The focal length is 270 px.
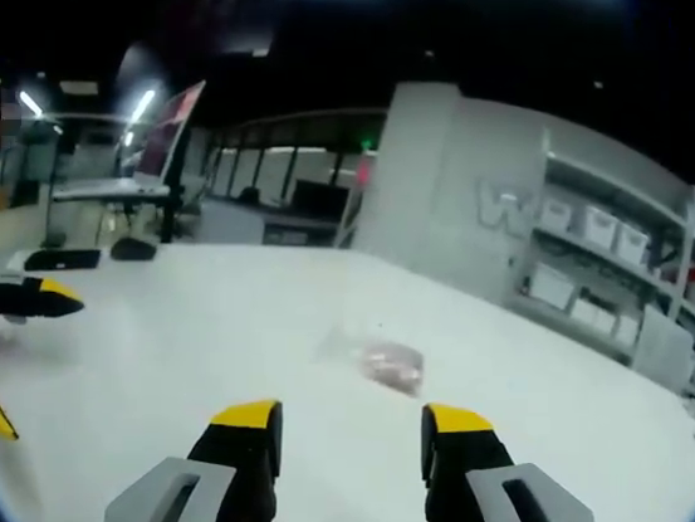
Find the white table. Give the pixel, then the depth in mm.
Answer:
(176,347), 217 mm

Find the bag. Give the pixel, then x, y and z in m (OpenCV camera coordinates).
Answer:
(380, 362), at (0.036, 0.110, 0.273)

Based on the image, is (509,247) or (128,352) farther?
(509,247)

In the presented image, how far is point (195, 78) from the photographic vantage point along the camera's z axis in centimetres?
320.1

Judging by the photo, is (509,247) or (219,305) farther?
(509,247)

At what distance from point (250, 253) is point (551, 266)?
248.2 cm

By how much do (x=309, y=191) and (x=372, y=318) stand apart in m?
3.010

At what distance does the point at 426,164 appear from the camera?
8.233 feet

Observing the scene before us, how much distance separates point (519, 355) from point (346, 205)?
8.363 ft

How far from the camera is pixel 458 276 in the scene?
97.82 inches

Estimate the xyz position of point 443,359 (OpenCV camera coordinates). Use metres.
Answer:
(0.140, 0.141, 0.352)

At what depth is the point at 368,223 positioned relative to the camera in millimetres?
2825

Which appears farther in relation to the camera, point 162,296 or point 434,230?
point 434,230

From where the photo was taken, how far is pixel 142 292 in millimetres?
293

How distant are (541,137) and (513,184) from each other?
2.152 feet

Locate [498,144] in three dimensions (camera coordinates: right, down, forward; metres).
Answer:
(1.534, -1.228, 2.231)

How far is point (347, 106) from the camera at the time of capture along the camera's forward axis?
3502mm

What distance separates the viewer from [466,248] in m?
2.433

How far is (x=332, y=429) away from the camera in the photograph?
0.180 metres
